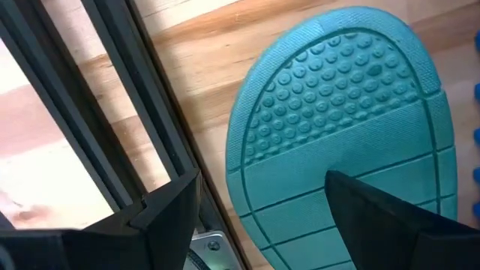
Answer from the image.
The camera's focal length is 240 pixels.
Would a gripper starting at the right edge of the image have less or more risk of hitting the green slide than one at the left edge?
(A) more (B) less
(A)
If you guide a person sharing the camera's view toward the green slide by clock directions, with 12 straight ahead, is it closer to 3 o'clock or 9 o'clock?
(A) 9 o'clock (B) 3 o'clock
(B)
